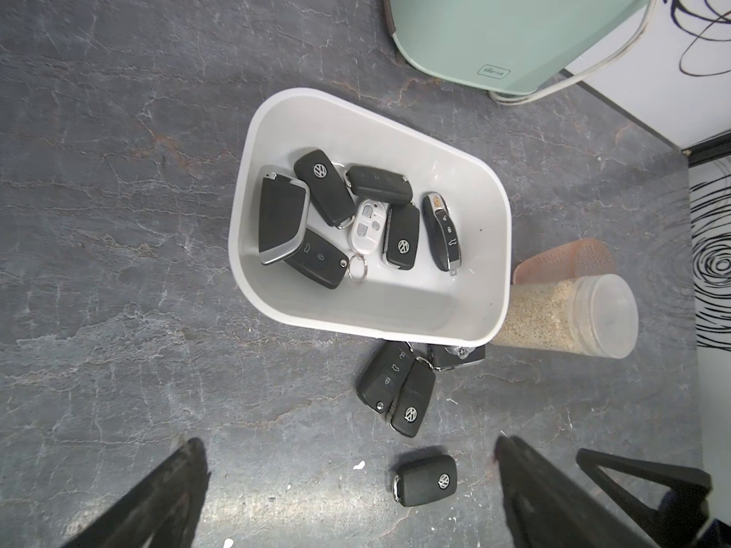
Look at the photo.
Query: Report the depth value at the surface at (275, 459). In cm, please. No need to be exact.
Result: It's roughly 25 cm from the lens.
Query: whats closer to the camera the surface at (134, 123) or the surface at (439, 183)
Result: The surface at (134, 123) is closer to the camera.
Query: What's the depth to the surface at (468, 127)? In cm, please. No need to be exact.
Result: 38 cm.
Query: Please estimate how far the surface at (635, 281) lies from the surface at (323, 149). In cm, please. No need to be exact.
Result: My estimate is 53 cm.
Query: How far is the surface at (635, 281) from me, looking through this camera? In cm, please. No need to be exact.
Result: The surface at (635, 281) sits about 51 cm away.
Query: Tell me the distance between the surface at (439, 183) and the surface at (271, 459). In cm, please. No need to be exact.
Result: They're about 29 cm apart.
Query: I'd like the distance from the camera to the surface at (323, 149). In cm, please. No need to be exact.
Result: Somewhere near 28 cm.
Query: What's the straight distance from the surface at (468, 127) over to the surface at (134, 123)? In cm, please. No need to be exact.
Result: I'd say 35 cm.
